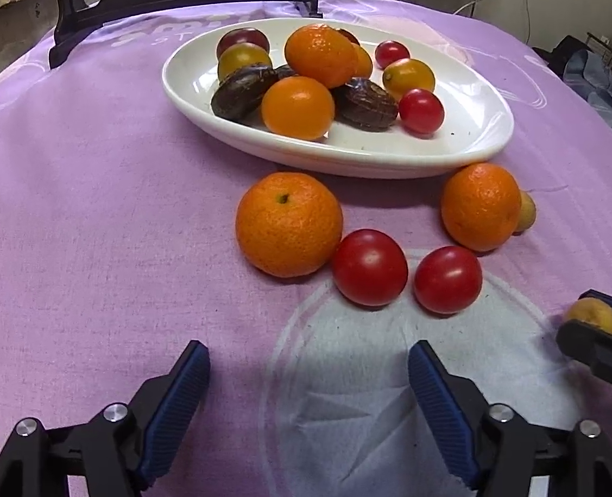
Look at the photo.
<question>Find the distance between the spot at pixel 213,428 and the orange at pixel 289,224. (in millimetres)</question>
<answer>About 79 mm</answer>
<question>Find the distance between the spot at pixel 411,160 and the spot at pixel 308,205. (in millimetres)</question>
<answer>About 52 mm</answer>
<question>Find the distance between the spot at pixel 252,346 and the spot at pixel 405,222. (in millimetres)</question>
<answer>About 98 mm</answer>
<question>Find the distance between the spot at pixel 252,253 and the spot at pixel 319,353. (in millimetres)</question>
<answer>About 46 mm</answer>
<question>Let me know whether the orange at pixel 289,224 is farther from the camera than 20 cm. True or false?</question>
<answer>False</answer>
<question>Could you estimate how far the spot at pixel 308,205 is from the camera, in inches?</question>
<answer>About 4.9 in</answer>
